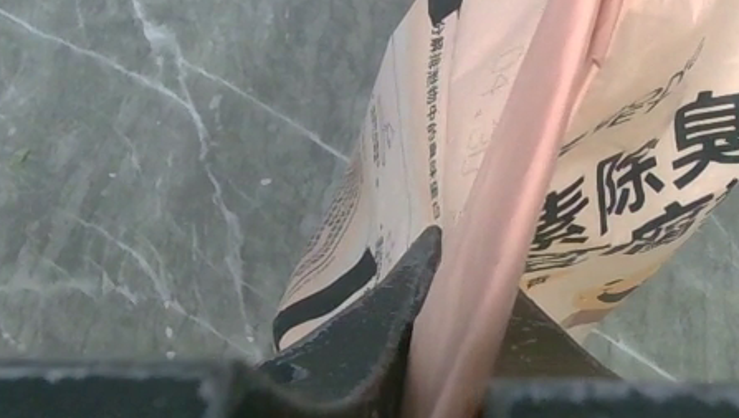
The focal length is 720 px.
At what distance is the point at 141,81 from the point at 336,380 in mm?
355

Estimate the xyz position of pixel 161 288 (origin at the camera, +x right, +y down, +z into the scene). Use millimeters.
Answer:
(-96, 37, 362)

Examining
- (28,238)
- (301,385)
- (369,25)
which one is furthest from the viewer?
(369,25)

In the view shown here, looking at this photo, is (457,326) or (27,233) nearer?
(457,326)

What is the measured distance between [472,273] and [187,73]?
0.341m

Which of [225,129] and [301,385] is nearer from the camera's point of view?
[301,385]

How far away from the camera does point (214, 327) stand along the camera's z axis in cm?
35.5

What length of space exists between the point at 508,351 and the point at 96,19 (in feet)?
1.279

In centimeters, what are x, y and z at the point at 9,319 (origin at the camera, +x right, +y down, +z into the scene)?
(-16.2, 5.0, 36.0)

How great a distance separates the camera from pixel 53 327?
14.10 inches

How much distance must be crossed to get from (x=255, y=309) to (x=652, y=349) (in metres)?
0.194

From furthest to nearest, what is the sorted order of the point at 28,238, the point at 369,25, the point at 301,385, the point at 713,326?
1. the point at 369,25
2. the point at 28,238
3. the point at 713,326
4. the point at 301,385

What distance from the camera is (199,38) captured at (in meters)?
0.410

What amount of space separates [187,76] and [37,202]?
9.6 cm

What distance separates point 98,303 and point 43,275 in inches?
1.18

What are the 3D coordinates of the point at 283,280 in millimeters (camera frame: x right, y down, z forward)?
(-40, 34, 360)

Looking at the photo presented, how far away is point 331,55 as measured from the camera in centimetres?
40.3

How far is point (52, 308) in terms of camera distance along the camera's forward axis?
36.1 cm

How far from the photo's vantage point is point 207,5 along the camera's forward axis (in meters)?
0.417

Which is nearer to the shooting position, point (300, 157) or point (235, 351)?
point (235, 351)

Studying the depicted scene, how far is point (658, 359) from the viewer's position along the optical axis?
338 mm

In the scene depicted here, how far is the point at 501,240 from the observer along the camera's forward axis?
0.290 feet

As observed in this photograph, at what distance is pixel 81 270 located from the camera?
367 millimetres
